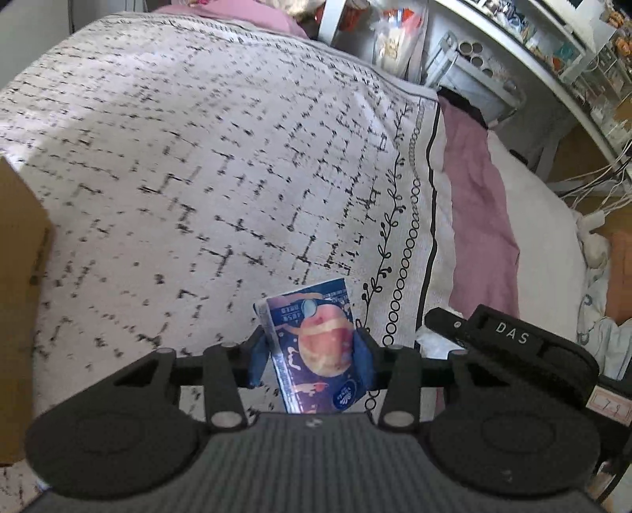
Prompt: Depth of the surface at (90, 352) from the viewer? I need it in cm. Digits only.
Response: 15.5

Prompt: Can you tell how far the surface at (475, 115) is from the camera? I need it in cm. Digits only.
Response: 80.4

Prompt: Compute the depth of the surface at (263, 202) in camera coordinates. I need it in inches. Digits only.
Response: 9.7

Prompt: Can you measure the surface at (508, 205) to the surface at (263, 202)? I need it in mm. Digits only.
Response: 394

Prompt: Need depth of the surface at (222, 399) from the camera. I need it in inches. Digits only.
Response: 2.6

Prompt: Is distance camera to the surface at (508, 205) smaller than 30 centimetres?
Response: no

